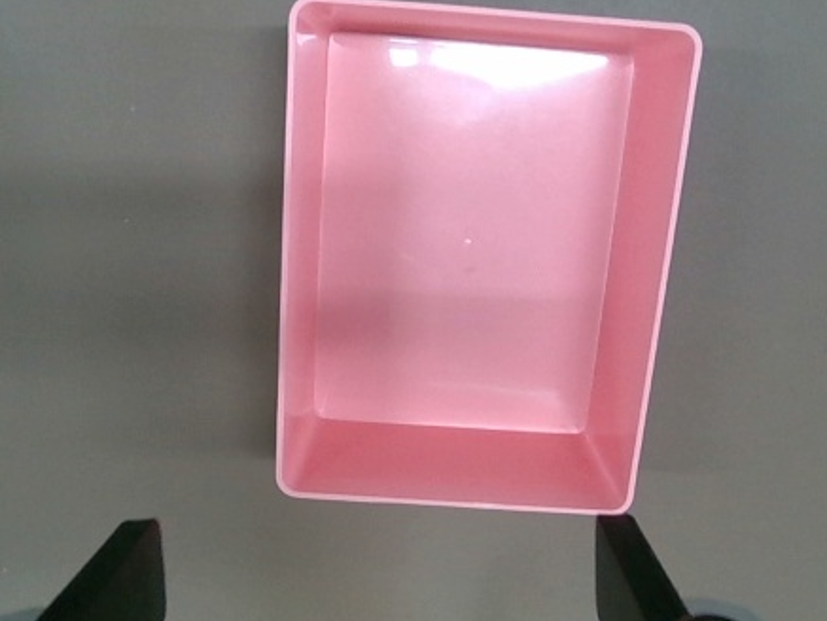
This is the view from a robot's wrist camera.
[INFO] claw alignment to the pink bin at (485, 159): 2.2 inches to the right and 3.6 inches up
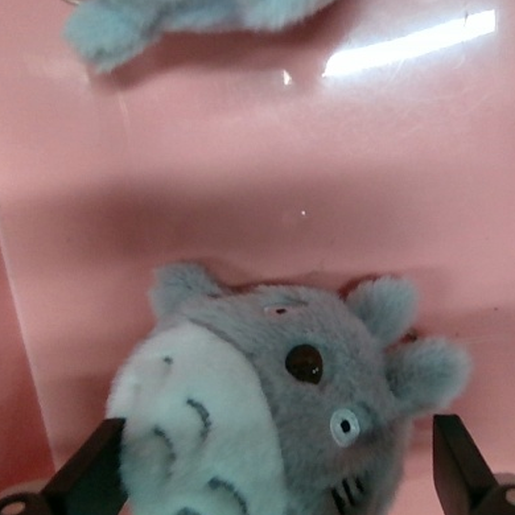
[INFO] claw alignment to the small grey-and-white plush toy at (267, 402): 0.1 inches to the left and 1.0 inches up
